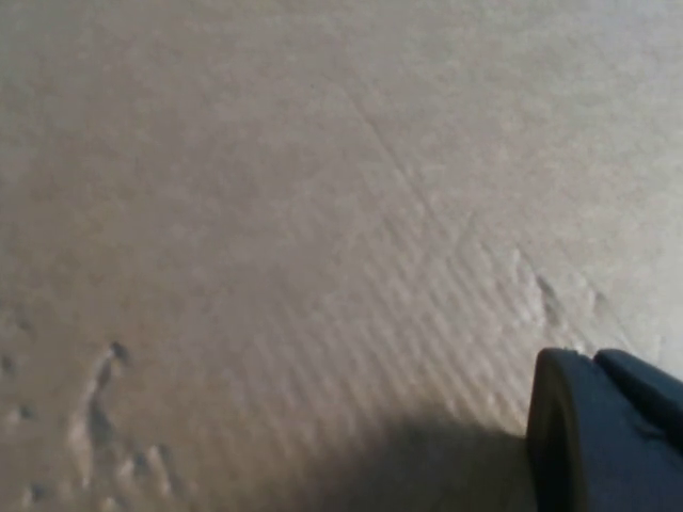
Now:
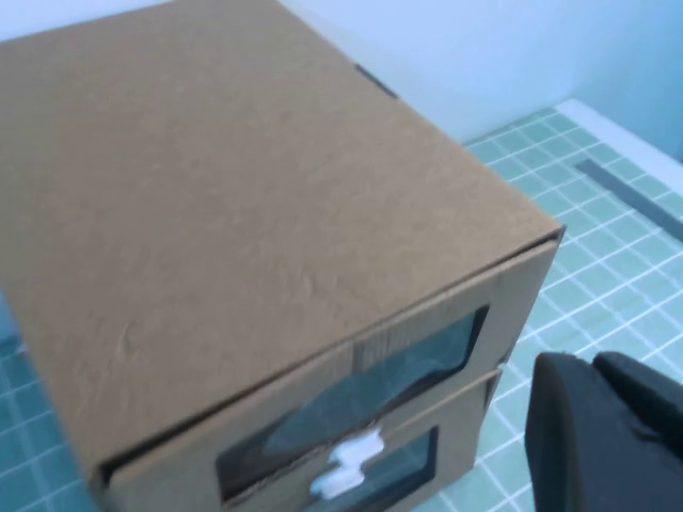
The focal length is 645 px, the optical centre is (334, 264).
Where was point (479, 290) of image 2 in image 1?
out of view
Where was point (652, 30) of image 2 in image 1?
out of view
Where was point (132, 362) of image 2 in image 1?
[132, 472]
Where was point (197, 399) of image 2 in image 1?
out of view
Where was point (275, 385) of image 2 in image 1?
out of view
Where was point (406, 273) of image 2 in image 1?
out of view
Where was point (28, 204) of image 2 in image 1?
out of view
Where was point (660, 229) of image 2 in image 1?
out of view
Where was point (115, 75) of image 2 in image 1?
out of view
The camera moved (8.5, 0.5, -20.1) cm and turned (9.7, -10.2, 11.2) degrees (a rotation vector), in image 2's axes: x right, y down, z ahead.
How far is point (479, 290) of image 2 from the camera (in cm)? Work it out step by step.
In image 1: out of view, so can't triangulate
Depth ≈ 34.3 cm
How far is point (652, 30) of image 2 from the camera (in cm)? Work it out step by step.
In image 1: out of view, so can't triangulate
Depth ≈ 95.2 cm
